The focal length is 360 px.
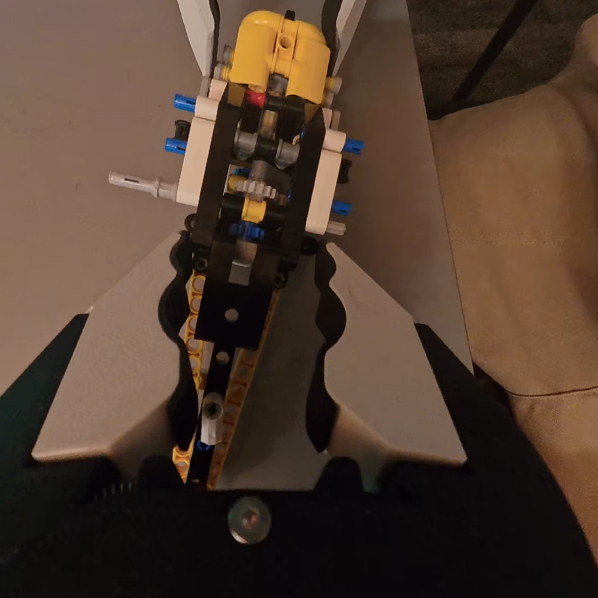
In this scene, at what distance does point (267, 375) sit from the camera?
0.171 meters

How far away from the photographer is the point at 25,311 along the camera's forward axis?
0.547 feet

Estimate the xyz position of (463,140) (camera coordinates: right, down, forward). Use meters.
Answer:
(0.111, -0.111, 0.257)

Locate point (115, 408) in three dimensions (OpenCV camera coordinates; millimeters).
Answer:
(-36, 21, 67)

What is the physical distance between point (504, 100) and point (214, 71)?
0.818 feet

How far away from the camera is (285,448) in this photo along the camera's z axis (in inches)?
6.56

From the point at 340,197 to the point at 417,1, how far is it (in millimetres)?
1243

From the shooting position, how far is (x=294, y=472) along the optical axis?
0.542 feet

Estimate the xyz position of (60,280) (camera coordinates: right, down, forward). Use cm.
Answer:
(-12.5, -1.0, 17.1)

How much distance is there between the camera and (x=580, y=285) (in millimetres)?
215

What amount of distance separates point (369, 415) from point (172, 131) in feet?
0.612

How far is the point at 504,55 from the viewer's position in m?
1.037

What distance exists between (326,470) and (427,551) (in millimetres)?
17

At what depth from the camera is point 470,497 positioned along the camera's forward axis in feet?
0.206

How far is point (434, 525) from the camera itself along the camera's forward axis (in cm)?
5.5

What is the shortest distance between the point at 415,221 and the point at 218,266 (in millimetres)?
115

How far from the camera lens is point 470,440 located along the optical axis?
71mm

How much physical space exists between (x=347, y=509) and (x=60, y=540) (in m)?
0.040
